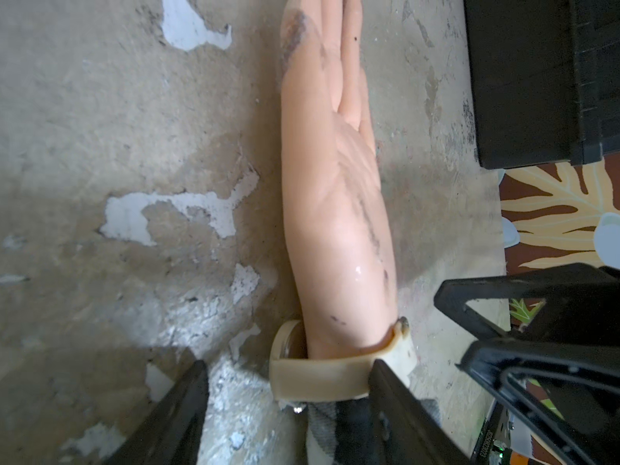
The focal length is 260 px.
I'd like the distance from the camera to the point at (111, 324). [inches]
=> The camera is 3.0 inches from the point at (111, 324).
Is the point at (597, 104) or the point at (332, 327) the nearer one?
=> The closer one is the point at (332, 327).
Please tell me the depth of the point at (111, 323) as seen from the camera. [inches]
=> Depth: 3.0 inches.
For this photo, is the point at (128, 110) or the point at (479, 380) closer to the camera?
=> Going with the point at (128, 110).
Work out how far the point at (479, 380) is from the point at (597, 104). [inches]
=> ~14.3 inches
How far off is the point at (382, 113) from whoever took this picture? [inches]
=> Estimated at 8.0 inches.
